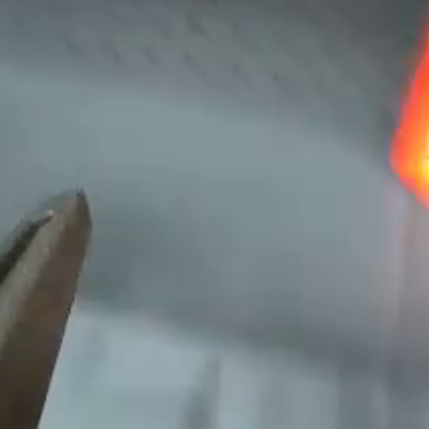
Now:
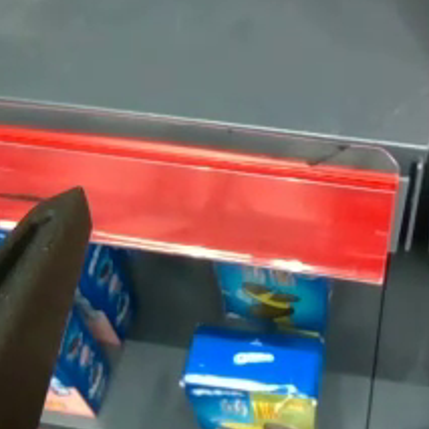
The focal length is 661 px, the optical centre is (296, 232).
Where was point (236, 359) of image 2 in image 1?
out of view
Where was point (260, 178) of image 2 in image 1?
out of view
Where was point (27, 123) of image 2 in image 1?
out of view
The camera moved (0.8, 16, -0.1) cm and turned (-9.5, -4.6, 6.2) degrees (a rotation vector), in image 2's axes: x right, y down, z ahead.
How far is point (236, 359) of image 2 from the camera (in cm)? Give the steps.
Match in image 1: out of view, so can't triangulate
Depth: about 49.3 cm
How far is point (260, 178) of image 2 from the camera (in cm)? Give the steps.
Match in image 1: out of view, so can't triangulate
Depth: about 21.8 cm
